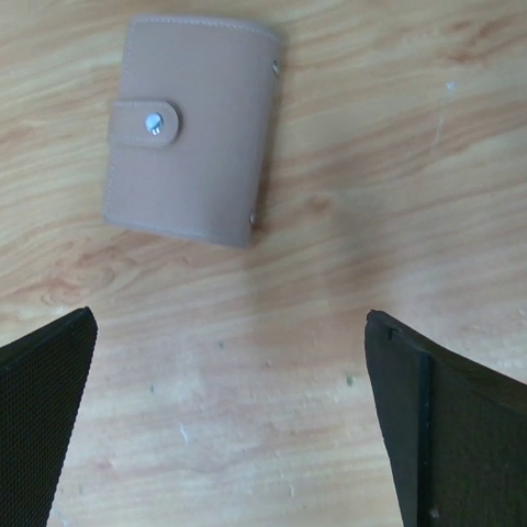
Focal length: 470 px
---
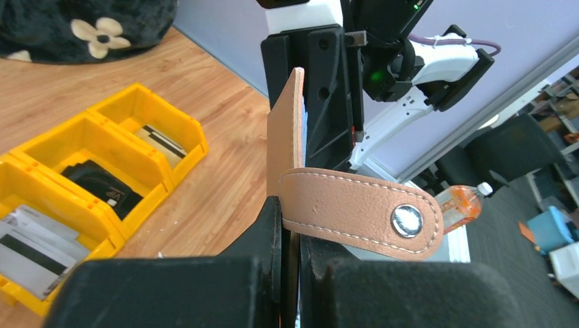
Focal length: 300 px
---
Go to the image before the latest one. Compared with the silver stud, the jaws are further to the right in the image.
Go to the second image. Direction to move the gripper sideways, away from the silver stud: left.
